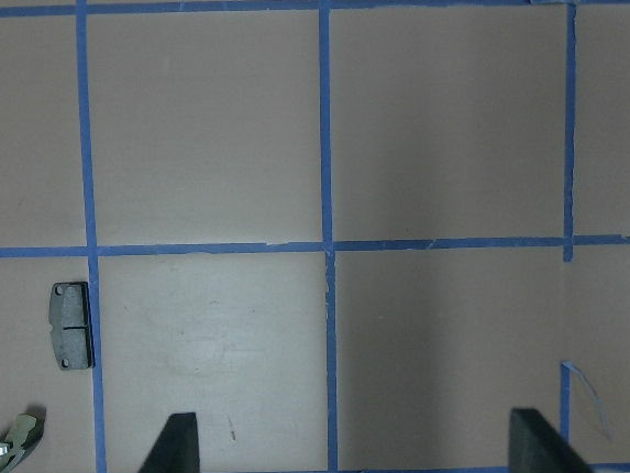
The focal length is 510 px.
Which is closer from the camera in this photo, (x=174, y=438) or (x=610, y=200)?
(x=174, y=438)

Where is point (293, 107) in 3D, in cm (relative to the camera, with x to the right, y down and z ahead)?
(-2.2, -12.8, 50.7)

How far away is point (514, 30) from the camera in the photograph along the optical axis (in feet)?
1.65

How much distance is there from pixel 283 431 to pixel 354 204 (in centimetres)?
24.6

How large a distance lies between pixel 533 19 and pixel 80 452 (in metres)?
0.63

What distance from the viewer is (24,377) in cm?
51.9

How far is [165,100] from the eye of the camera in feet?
1.66

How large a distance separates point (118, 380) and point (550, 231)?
46.5cm

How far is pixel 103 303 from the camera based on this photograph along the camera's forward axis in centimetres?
51.6

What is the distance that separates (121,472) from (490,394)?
0.39 metres

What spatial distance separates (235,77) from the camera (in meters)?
0.51

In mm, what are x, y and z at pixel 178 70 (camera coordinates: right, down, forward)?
(-135, -164, 504)

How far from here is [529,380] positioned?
0.52m

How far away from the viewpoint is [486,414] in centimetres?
52.6

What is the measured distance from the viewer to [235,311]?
51.8 cm

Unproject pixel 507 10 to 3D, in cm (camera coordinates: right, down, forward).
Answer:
(18.9, -22.2, 50.3)

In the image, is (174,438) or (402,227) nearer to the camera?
(174,438)

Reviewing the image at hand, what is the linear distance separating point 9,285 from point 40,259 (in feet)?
0.14

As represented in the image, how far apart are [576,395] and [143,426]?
17.62 inches

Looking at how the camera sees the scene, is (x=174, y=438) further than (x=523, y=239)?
No

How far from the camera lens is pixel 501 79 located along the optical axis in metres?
0.51
